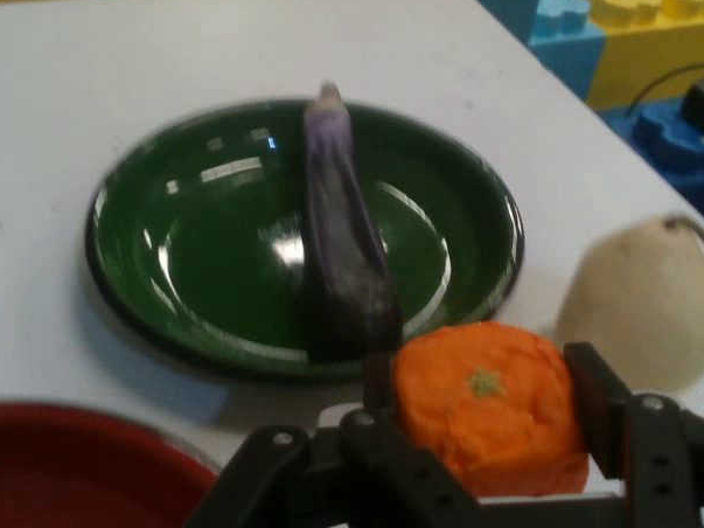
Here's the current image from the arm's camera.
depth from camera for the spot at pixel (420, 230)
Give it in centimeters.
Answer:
Close to 41.1 cm.
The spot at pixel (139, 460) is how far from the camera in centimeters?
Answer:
Looks like 26.4 cm.
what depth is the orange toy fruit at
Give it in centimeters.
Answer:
Depth: 16.5 cm.
